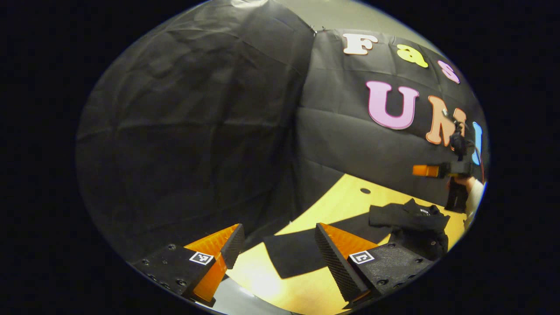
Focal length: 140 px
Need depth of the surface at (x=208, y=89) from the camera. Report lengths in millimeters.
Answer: 306 millimeters
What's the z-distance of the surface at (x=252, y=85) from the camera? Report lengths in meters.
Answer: 0.437 meters
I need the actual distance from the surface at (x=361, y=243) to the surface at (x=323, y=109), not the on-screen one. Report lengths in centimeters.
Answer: 82.1 centimeters
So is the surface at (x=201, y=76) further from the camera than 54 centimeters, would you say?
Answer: no
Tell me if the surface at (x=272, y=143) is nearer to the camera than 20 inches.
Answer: no
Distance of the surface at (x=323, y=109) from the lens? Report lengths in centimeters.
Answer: 75.5 centimeters
